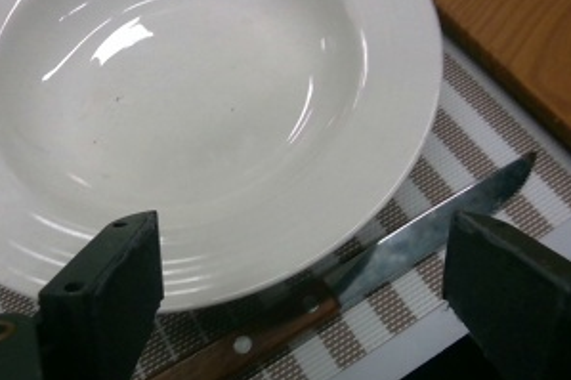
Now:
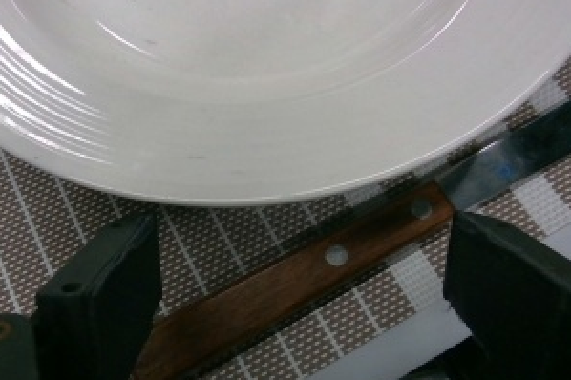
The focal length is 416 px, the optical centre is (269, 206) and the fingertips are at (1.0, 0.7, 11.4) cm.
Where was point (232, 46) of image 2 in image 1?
[168, 179]
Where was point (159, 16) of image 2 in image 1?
[113, 155]
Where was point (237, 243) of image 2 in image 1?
[175, 344]
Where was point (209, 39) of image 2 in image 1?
[150, 173]
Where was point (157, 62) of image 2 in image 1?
[110, 195]
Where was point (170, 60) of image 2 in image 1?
[120, 192]
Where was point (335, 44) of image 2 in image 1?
[247, 175]
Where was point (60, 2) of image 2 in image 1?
[37, 151]
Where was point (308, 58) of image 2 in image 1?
[226, 187]
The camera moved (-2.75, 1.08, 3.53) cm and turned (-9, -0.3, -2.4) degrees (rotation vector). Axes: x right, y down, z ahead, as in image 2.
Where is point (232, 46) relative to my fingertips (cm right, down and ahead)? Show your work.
Match in image 1: (168, 179)
Lens distortion: small
Corrected for the turn = (168, 179) rotated by (9, 0.3, 2.4) degrees = (171, 108)
Shift in y = 108 - 46 = 62 px
Pixels from centre = 108 - 206 = -98 px
Depth = (focal length · move down - pixels from centre · move ahead) / shift = (416 · 1.08 - (-98) · 3.53) / 62 = (449.28 - (-345.94)) / 62 = 795.22 / 62 = 12.8 cm
Right of the camera = (x - centre x) · depth / focal length = (232 - 269) · 12.8 / 416 = -1.1 cm
Down from the camera = (y - centre y) · depth / focal length = (46 - 206) · 12.8 / 416 = -4.9 cm
From the fingertips = (right, down, depth) - fingertips = (-1.1, -4.9, 12.8) - (1.0, 0.7, 11.4) = (-2.1, -5.6, 1.4) cm
Would closing now pinch that exact spot? no
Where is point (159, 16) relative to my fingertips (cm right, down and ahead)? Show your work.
Match in image 1: (113, 155)
Lens distortion: small
Corrected for the turn = (113, 155) rotated by (9, 0.3, 2.4) degrees = (114, 80)
Shift in y = 80 - 16 = 64 px
Pixels from centre = 80 - 206 = -126 px
Depth = (focal length · move down - pixels from centre · move ahead) / shift = (416 · 1.08 - (-126) · 3.53) / 64 = (449.28 - (-444.78)) / 64 = 894.06 / 64 = 14.0 cm
Right of the camera = (x - centre x) · depth / focal length = (159 - 269) · 14.0 / 416 = -3.7 cm
Down from the camera = (y - centre y) · depth / focal length = (16 - 206) · 14.0 / 416 = -6.4 cm
From the fingertips = (right, down, depth) - fingertips = (-3.7, -6.4, 14.0) - (1.0, 0.7, 11.4) = (-4.7, -7.1, 2.6) cm
Would closing now pinch that exact spot? no
